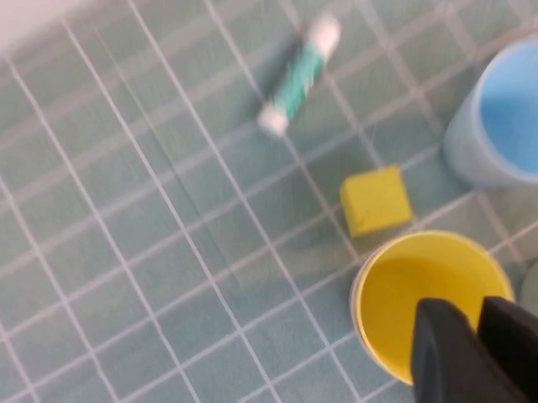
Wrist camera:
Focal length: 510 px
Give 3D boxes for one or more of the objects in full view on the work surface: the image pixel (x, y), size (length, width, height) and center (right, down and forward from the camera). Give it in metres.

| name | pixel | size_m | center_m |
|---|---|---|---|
| green and white marker | [322, 39] | [0.097, 0.023, 0.019] | [0.024, -0.090, 0.360] |

